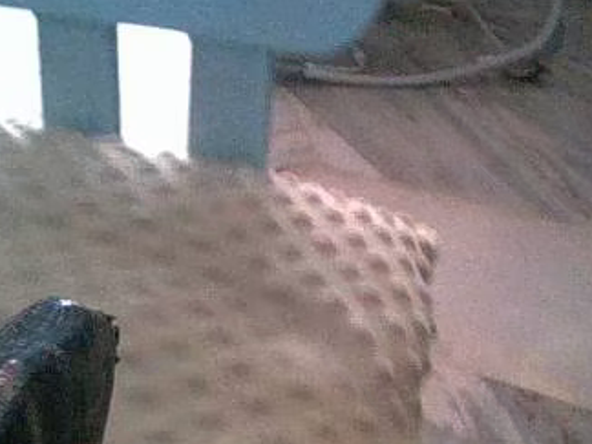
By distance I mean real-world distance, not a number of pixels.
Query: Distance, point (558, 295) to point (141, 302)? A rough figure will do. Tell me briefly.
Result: Best guess: 740 mm.
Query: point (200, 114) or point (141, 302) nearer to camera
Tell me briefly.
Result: Should be point (141, 302).
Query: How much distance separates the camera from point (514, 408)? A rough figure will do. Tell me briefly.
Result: Estimated at 804 mm.
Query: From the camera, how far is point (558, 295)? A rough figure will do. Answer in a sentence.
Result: Point (558, 295) sits about 938 mm away.
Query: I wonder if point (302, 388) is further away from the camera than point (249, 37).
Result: no
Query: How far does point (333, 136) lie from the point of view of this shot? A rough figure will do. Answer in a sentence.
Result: It's 1208 mm away.
